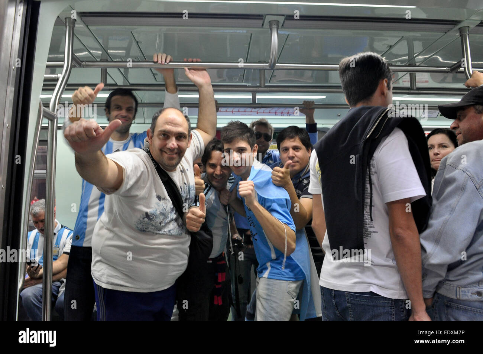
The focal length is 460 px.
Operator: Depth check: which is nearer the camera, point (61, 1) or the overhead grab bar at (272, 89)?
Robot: Point (61, 1)
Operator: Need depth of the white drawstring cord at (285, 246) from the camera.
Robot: About 2.22 m
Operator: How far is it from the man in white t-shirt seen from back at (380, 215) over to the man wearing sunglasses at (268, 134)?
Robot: About 1.37 m
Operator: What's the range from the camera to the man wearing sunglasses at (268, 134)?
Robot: About 2.95 m
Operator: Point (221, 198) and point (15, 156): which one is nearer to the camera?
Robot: Point (15, 156)
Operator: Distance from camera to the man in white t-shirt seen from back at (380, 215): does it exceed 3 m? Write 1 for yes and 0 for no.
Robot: 0
